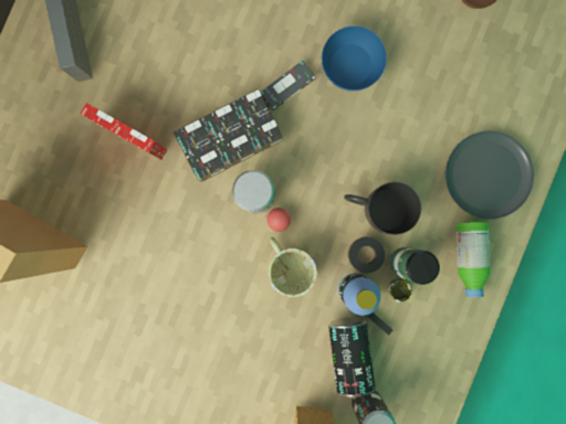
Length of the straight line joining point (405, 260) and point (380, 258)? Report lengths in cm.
10.1 centimeters
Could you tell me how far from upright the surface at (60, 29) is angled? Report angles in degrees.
89°
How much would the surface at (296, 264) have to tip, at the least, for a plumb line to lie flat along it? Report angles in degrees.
90°
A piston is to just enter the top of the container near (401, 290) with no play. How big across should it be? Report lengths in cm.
3.6 centimeters
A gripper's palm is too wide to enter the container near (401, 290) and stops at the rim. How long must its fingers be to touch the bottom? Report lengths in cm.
2.9 centimeters
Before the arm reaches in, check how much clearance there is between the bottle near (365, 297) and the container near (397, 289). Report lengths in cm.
2.7 centimeters
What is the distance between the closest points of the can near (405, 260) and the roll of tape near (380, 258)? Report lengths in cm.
1.1 centimeters
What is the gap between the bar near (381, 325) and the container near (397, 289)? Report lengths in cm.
4.1 centimeters
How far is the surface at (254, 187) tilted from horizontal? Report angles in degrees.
0°
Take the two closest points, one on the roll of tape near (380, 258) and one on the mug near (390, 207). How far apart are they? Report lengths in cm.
1.5 centimeters
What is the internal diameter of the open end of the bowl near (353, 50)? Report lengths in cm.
11.0 centimeters
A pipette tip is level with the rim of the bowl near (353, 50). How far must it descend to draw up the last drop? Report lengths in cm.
3.8 centimeters
